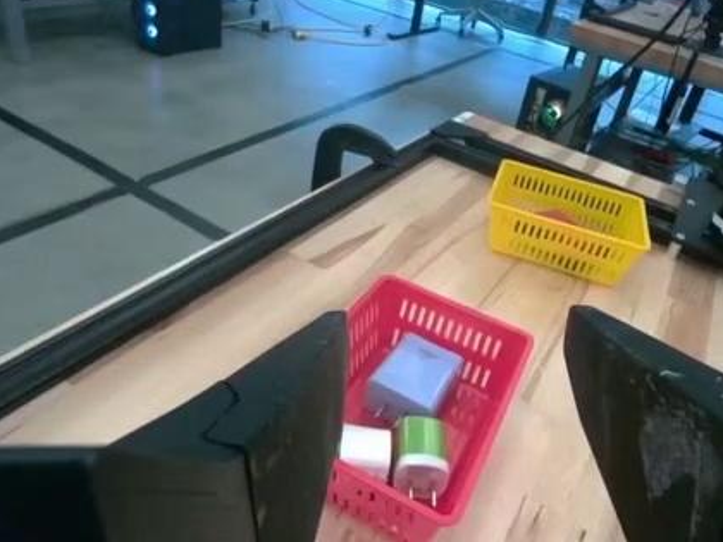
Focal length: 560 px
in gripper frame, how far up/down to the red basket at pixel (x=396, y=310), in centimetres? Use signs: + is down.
12.9
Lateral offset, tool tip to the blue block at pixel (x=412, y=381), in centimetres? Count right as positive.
-1.2
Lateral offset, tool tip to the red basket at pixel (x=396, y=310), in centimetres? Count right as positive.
-2.3
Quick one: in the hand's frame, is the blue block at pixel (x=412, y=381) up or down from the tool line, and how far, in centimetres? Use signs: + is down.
15.1
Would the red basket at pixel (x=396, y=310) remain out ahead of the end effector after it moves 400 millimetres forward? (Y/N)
N
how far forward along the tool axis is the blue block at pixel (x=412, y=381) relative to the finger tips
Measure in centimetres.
20.5
